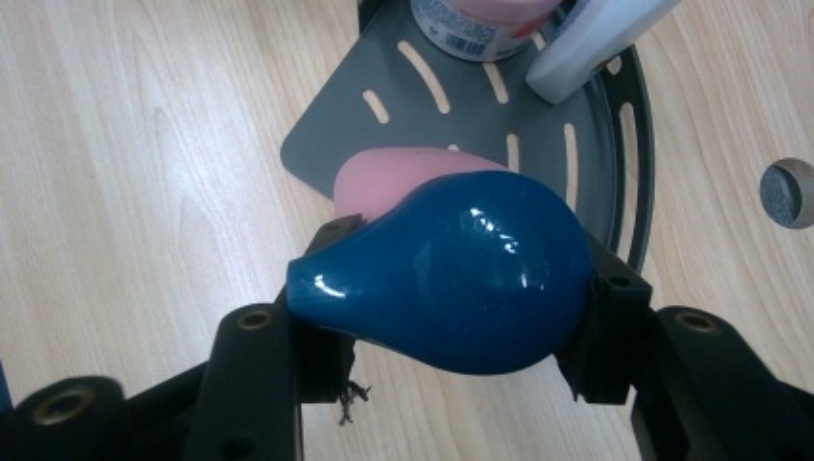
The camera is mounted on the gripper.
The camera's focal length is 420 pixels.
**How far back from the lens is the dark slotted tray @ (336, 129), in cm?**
around 26.7 cm

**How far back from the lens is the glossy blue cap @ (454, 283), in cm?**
around 7.5 cm

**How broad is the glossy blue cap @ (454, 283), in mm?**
around 45 mm

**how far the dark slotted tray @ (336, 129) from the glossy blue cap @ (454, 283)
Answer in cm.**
around 21.2 cm

